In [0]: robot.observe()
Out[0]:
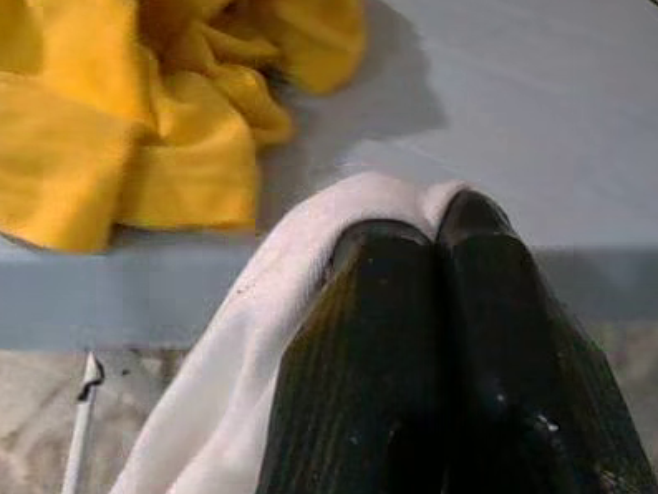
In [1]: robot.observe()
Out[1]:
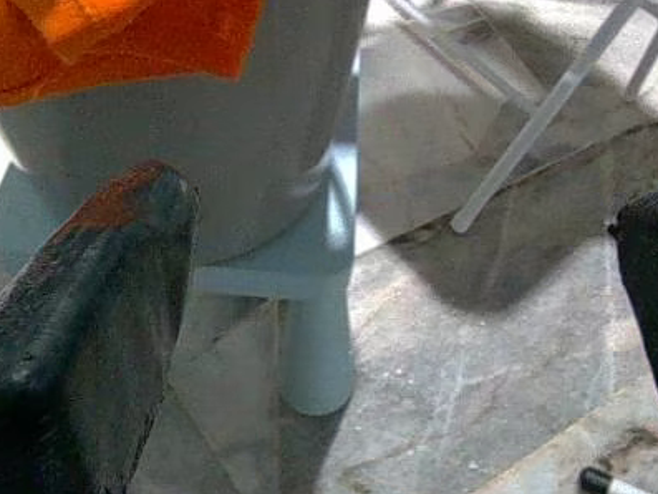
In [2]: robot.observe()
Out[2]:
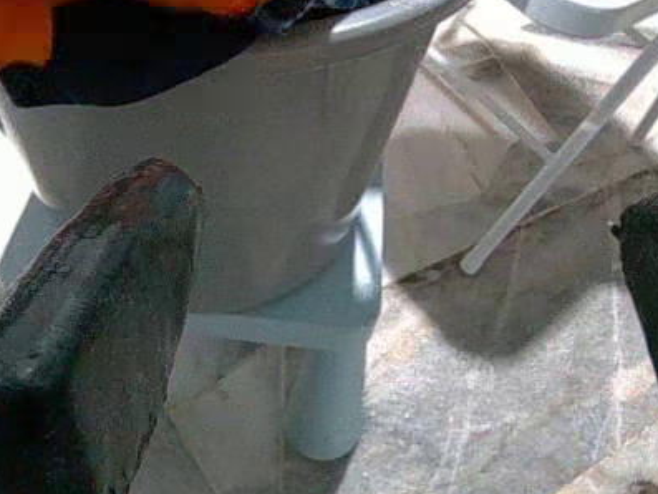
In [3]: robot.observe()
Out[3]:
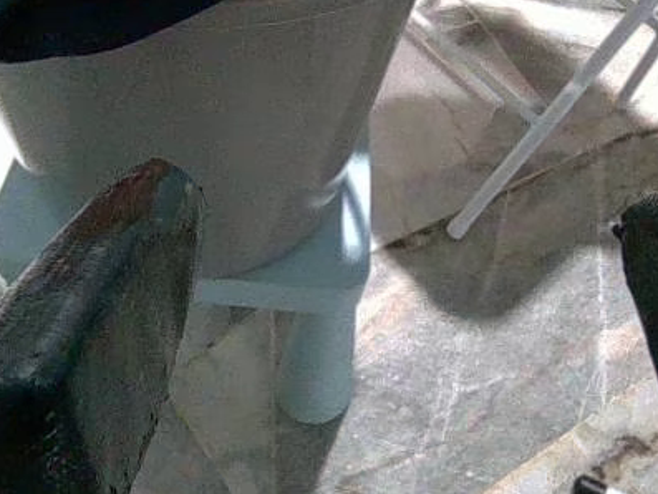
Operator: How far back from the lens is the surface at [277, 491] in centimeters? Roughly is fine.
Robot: 75 centimeters
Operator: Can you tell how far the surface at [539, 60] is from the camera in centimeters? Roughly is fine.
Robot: 110 centimeters
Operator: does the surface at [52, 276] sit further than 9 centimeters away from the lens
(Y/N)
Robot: N
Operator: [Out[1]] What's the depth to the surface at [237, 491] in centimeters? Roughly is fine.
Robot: 75 centimeters
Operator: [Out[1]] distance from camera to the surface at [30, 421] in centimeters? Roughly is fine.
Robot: 6 centimeters
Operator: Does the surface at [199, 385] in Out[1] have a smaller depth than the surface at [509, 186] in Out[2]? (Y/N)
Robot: Y
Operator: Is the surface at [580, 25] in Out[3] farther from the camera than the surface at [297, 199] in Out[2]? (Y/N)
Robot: Y
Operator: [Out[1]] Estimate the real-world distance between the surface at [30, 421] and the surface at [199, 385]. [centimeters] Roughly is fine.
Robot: 76 centimeters
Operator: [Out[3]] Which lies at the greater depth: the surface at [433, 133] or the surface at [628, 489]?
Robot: the surface at [433, 133]
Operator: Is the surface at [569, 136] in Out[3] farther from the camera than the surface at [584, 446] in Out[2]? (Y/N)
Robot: Y
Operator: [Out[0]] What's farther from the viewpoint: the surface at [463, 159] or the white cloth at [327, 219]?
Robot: the surface at [463, 159]
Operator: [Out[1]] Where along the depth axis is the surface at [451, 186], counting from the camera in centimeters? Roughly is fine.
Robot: 95 centimeters
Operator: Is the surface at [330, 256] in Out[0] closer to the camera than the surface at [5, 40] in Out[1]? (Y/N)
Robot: Y
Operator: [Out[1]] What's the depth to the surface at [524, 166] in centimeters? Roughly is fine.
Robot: 98 centimeters
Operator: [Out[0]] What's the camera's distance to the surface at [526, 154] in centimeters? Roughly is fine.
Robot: 29 centimeters
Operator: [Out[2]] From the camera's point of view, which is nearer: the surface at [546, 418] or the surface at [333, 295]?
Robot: the surface at [333, 295]
